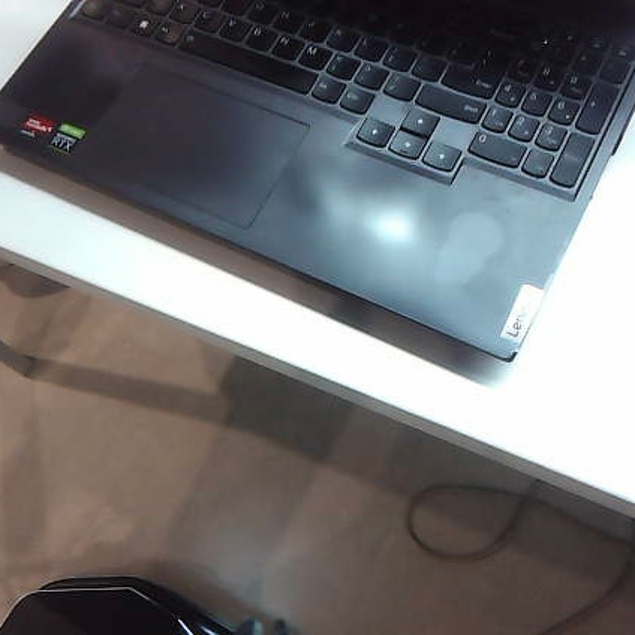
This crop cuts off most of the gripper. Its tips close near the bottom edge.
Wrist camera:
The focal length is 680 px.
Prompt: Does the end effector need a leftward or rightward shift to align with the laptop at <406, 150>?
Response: right

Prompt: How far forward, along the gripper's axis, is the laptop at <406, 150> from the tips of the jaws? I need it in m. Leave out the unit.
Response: 0.329

